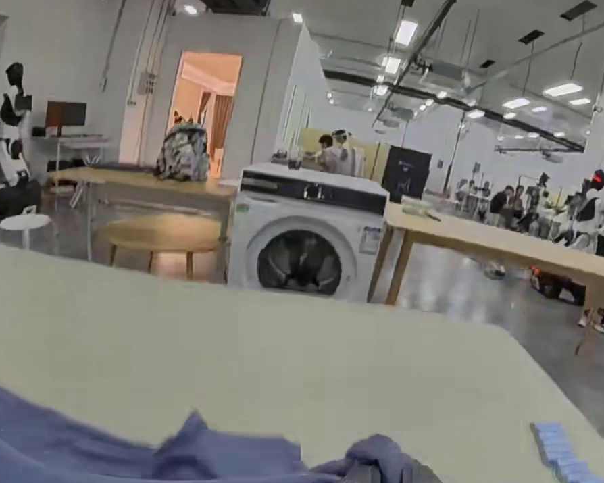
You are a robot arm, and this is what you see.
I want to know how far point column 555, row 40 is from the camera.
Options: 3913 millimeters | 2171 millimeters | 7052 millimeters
7052 millimeters

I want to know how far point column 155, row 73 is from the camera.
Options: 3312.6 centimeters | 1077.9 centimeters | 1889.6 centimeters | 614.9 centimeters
614.9 centimeters

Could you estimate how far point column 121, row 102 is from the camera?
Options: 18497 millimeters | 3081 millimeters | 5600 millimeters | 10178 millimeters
5600 millimeters

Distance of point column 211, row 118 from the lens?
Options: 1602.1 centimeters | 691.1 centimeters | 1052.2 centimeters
691.1 centimeters

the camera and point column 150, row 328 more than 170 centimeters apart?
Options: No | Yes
No

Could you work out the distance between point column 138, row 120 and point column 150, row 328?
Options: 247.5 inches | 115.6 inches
247.5 inches

